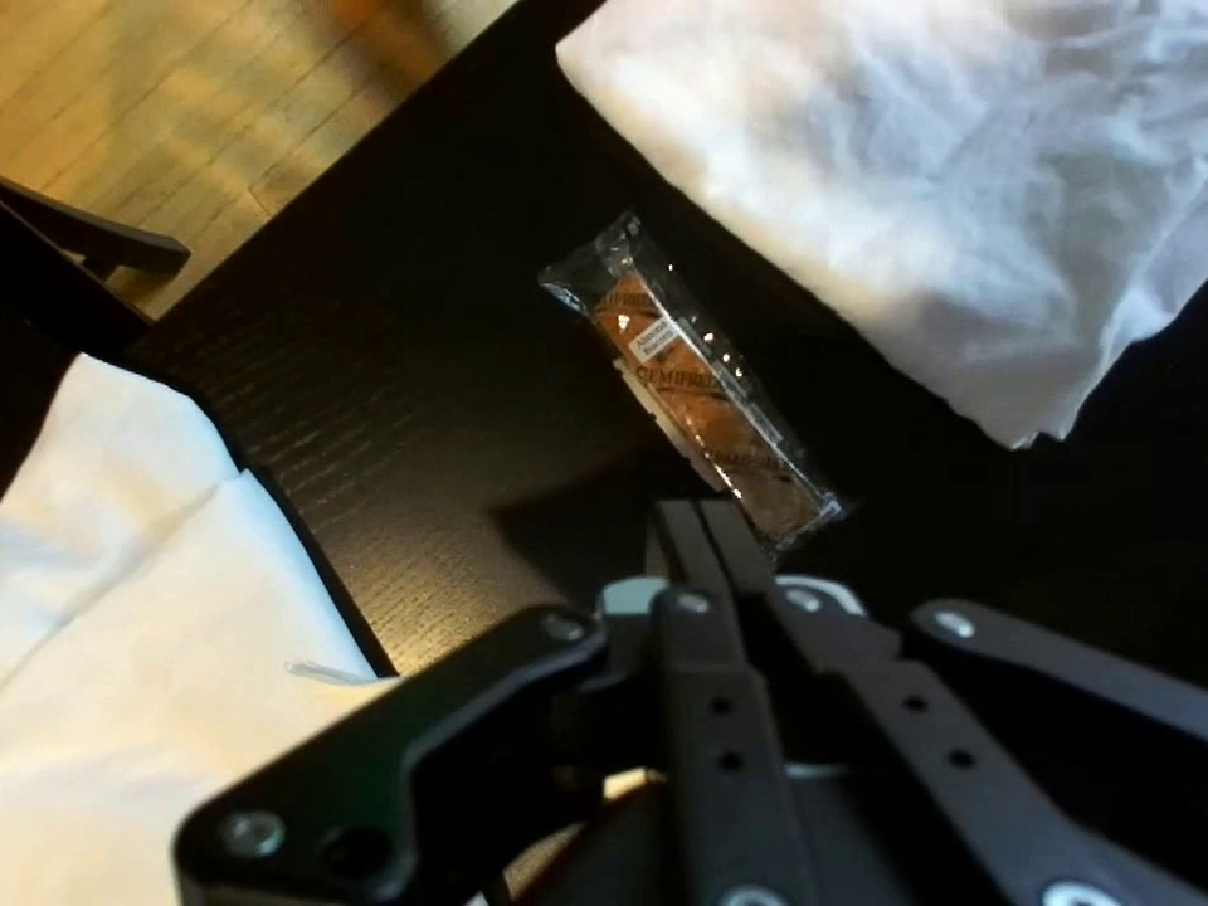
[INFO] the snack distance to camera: 37.8 centimetres
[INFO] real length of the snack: 15.2 centimetres
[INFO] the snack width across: 4.3 centimetres
